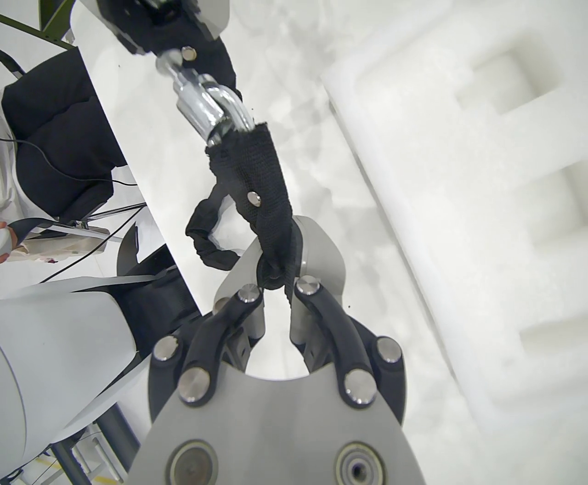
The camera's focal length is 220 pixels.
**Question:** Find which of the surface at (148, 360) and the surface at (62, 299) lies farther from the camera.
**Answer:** The surface at (148, 360).

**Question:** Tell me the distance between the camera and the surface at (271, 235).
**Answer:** 0.097 m.

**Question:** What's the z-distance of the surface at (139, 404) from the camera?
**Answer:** 1.488 m.

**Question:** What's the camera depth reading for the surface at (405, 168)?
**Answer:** 0.154 m.

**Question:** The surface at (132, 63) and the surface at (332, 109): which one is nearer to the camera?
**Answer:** The surface at (332, 109).

